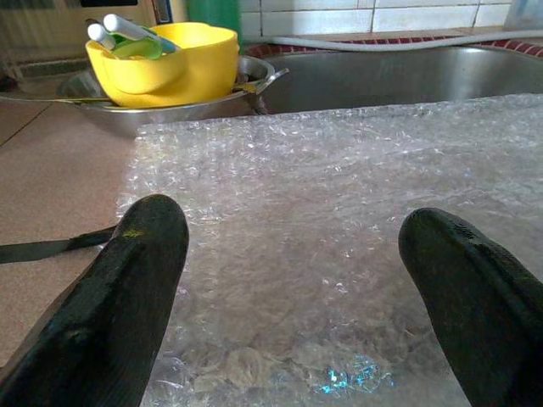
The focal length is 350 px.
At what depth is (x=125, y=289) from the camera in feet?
0.207

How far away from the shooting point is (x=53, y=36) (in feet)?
1.121

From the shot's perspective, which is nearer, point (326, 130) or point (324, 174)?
point (324, 174)

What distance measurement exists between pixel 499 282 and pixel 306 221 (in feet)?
0.273

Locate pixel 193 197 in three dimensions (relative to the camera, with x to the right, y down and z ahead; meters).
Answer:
(-0.038, -0.003, 0.160)

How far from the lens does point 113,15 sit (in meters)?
0.152

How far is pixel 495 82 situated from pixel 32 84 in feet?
2.013

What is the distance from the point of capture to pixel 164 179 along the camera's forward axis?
0.175 metres

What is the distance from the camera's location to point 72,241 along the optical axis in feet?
0.515

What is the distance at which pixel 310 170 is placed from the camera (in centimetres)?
17.5

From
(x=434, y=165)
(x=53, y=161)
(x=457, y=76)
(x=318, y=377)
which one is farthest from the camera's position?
(x=457, y=76)

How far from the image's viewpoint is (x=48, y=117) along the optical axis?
0.288 metres

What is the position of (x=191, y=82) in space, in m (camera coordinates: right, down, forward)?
(-0.056, -0.080, 0.227)

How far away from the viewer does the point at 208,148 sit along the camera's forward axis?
19.9 cm

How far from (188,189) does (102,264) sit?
0.329ft

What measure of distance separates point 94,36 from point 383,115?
6.63 inches

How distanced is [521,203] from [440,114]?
98 millimetres

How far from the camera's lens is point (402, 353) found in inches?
3.97

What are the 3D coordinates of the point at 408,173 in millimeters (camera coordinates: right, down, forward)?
(65, -15, 169)

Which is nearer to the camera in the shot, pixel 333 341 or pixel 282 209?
pixel 333 341

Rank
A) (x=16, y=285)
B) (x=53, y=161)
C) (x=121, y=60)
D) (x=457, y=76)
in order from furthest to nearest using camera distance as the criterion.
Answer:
(x=457, y=76) > (x=53, y=161) > (x=121, y=60) > (x=16, y=285)

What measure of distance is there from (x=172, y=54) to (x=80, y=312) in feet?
0.611

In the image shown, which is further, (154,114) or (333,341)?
(154,114)
